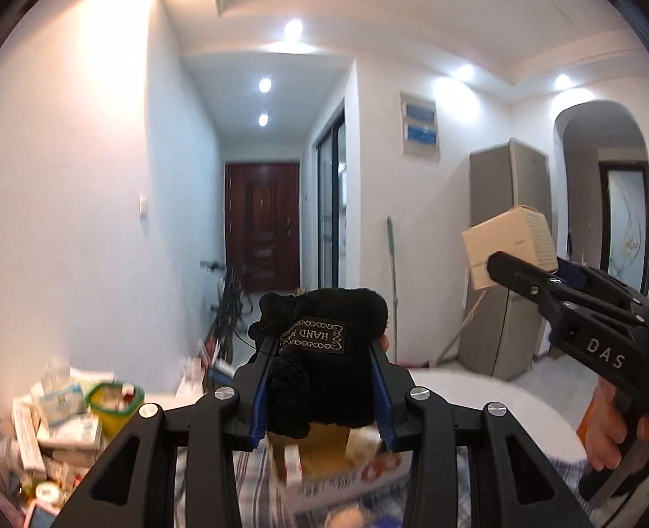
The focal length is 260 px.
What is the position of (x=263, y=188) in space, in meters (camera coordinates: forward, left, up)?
(4.081, 0.977, 1.224)

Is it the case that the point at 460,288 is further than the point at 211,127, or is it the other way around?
the point at 211,127

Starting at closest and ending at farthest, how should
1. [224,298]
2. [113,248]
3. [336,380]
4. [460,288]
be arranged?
[336,380]
[113,248]
[460,288]
[224,298]

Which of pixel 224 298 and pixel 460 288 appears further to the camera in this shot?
pixel 224 298

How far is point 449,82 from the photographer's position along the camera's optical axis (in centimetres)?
165.7

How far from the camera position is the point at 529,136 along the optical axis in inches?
68.19

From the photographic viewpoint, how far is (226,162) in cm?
386.5

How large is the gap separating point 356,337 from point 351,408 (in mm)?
29

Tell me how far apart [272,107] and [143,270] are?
225.7 centimetres

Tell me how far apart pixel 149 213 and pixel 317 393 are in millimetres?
1540

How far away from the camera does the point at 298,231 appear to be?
4.314 m

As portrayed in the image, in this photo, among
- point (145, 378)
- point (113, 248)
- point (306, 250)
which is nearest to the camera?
point (113, 248)

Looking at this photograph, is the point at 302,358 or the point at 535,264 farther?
the point at 535,264

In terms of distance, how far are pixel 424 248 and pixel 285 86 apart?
1.880 meters

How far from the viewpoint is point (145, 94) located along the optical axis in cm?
92.0

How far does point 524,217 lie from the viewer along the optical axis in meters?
0.121

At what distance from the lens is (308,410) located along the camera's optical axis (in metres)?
0.087

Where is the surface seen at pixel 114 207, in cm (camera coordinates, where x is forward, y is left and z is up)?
(84.1, 89.0, 25.4)

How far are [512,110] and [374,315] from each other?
3.018 meters

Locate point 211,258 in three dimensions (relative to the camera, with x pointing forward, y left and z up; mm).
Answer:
(2996, 1368, 74)

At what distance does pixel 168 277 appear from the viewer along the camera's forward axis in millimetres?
1528

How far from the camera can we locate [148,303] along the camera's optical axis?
118.9 cm

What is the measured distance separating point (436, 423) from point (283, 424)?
5.3 cm
